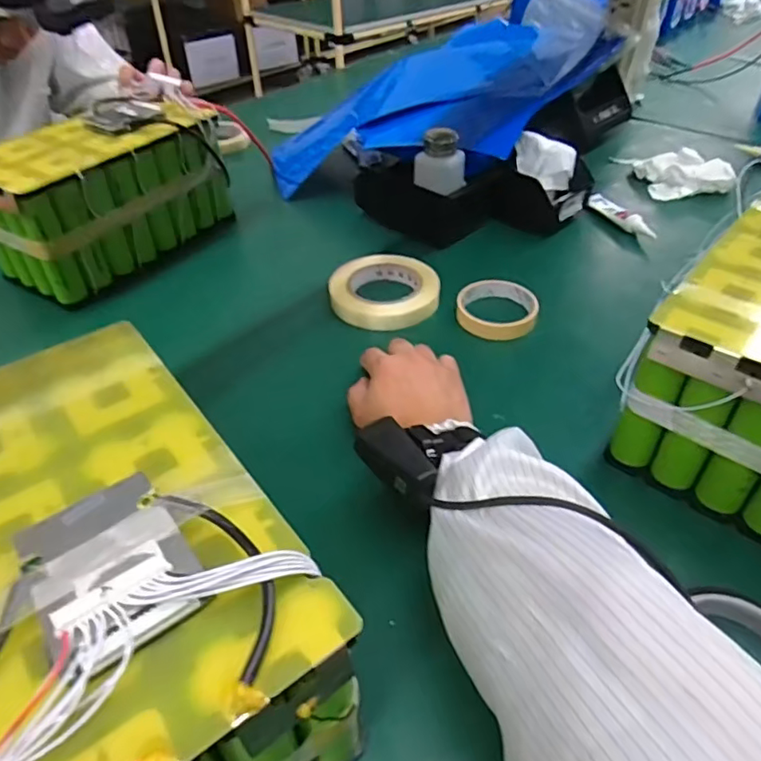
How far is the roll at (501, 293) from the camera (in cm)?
63.6
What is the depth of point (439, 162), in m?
0.687
